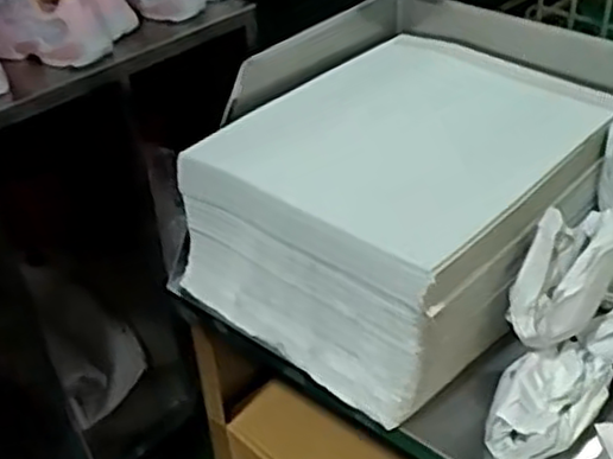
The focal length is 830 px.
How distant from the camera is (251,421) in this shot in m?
1.011

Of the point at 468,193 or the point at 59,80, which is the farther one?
the point at 59,80

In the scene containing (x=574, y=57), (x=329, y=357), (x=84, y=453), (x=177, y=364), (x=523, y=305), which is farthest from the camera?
(x=177, y=364)

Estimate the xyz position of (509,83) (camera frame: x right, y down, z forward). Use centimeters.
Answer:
(21.7, -15.6, 88.3)

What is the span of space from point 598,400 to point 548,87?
0.352 meters

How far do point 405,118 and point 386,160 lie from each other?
0.050m

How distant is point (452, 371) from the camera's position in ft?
2.409

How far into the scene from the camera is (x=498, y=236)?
0.720 m

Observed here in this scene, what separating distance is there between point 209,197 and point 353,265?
18.0cm

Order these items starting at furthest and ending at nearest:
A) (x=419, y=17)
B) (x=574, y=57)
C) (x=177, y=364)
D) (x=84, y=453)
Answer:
(x=177, y=364), (x=84, y=453), (x=419, y=17), (x=574, y=57)

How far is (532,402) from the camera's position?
66.9cm

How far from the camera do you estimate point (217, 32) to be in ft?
3.914

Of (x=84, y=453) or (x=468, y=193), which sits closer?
(x=468, y=193)

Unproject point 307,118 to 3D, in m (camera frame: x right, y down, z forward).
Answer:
(0.001, -0.115, 0.859)

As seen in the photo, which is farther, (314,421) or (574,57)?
(314,421)

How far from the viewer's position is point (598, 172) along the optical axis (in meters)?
0.807

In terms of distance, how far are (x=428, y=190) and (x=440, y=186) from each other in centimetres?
1.4

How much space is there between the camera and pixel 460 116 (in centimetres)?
88.8

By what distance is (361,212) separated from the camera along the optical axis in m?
0.925

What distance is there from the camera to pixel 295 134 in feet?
2.813

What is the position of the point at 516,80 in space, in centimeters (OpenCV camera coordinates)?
(22.6, -16.1, 88.7)

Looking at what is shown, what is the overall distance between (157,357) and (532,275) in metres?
1.022

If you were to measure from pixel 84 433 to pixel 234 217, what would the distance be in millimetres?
794
